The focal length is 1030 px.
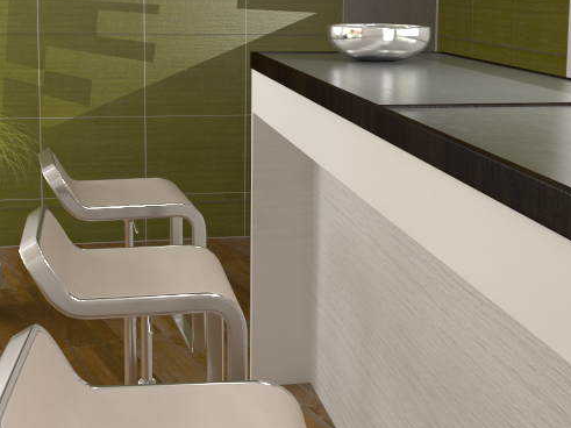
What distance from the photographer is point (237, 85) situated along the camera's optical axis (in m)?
5.39

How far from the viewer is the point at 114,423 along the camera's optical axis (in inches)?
59.0

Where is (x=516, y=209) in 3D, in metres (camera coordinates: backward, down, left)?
(-1.29, -0.01, -0.29)

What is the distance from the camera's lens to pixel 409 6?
5.47m

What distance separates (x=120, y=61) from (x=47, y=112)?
0.45 meters

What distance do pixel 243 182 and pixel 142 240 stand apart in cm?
61

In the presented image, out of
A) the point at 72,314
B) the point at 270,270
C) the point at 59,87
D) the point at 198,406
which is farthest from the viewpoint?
the point at 59,87

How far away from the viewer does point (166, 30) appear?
526 centimetres

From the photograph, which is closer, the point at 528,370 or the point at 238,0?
the point at 528,370

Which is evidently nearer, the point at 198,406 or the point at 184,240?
the point at 198,406

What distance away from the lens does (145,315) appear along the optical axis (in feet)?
6.83

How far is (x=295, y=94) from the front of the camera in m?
2.65

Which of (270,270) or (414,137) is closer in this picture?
(414,137)

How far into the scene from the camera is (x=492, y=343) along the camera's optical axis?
195 centimetres

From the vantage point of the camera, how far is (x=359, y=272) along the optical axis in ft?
9.48

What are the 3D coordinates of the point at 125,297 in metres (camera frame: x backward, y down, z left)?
(-2.07, 0.16, 0.32)

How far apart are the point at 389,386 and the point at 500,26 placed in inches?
99.0

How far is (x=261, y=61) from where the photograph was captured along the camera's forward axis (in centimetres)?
314

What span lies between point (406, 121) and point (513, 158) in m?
0.36

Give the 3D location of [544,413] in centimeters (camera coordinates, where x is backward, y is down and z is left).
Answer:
(-173, 33, -43)

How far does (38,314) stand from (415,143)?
294cm

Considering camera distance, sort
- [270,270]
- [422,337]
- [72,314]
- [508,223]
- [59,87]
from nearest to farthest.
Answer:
[508,223] < [72,314] < [422,337] < [270,270] < [59,87]

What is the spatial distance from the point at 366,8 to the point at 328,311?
2569 millimetres
